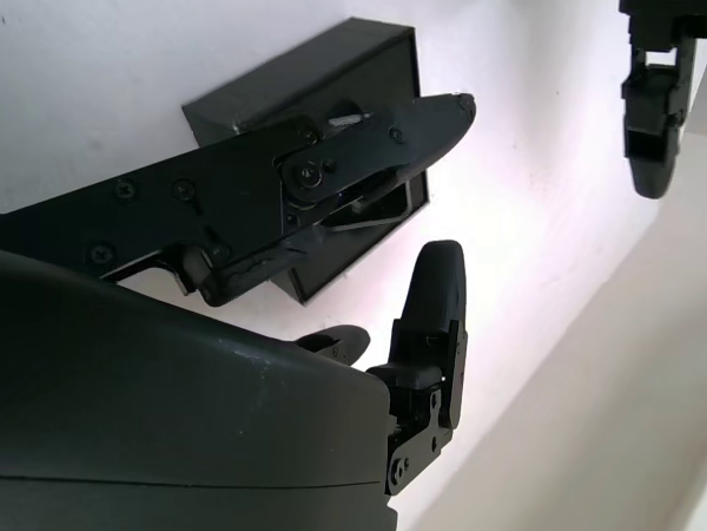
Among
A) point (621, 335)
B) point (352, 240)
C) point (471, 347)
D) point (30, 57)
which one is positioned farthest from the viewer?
point (621, 335)

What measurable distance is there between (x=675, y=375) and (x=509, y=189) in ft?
2.783

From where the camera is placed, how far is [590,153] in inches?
18.59

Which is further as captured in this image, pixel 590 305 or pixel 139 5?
pixel 590 305

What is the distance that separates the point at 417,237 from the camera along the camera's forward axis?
314 millimetres

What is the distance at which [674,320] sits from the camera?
1.022 m

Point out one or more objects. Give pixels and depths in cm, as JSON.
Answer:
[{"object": "box", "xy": [308, 73], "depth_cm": 16.1}]

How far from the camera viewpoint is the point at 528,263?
483 mm

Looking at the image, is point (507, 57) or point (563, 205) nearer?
point (507, 57)

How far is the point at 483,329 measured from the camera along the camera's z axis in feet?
1.561

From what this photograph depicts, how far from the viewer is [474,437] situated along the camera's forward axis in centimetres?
63.1

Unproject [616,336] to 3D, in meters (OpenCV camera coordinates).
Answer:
(0.588, 0.159, 1.027)

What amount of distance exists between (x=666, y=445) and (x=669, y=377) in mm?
148

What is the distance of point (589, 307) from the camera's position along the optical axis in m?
0.778

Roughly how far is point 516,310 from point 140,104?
461 mm

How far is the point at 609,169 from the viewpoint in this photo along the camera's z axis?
53.7 centimetres

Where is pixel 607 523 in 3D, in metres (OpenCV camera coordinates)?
(0.460, 0.467, 0.832)
